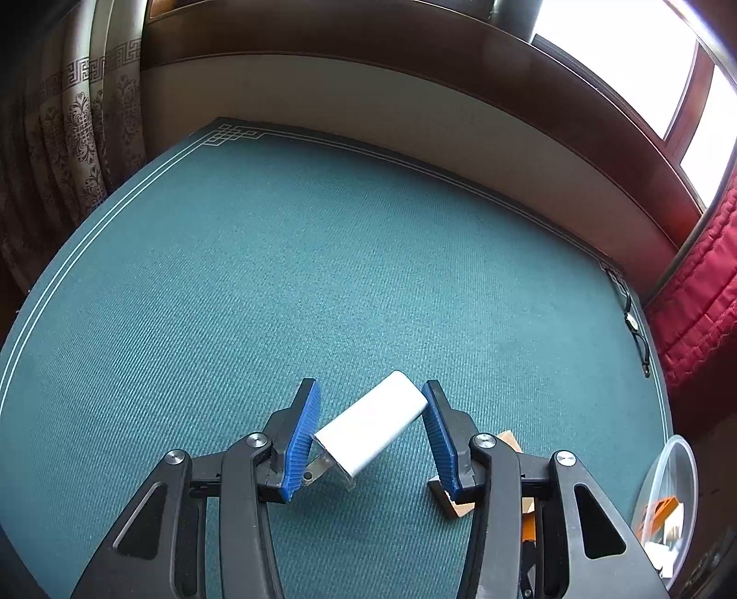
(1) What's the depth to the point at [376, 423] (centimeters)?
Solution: 10.0
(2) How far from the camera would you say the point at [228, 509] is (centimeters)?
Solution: 4.9
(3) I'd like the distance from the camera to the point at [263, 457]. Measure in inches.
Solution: 2.8
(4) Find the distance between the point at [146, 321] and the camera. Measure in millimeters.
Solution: 147
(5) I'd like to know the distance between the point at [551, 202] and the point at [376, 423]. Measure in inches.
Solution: 17.1
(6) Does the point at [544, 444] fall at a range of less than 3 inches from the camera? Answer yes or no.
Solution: no
